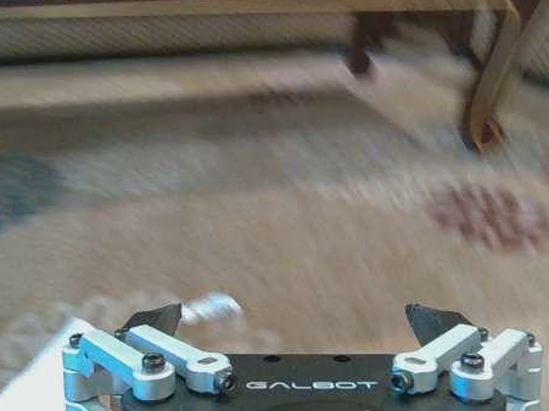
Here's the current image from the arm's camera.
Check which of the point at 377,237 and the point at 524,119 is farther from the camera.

The point at 524,119

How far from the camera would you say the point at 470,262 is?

About 0.68 m

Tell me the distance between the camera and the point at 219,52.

About 1.93 m

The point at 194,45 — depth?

About 1.89 m

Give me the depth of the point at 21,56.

About 1.77 m

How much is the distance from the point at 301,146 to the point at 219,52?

About 1.03 m

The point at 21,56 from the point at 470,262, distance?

About 1.76 m

